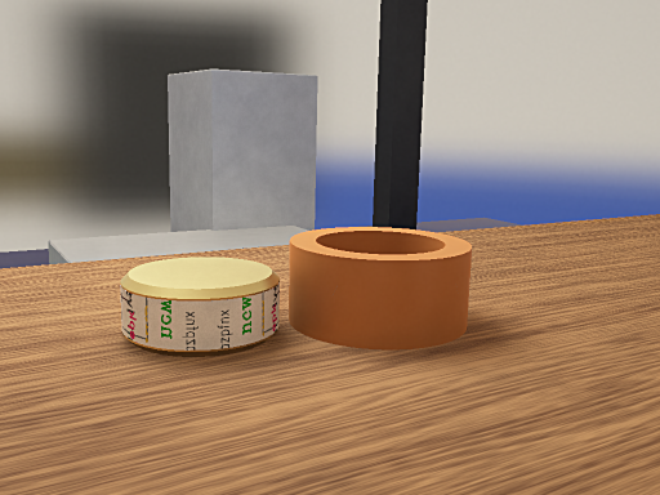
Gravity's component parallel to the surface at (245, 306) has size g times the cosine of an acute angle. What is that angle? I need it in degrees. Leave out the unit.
0

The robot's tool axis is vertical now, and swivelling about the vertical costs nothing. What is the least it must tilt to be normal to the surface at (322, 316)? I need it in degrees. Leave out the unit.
90

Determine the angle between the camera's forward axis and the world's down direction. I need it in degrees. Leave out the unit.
79

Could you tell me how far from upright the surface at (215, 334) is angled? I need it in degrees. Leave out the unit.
0

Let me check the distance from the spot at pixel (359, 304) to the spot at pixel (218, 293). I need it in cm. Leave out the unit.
7.3

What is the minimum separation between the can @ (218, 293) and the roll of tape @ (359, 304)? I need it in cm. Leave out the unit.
0.9

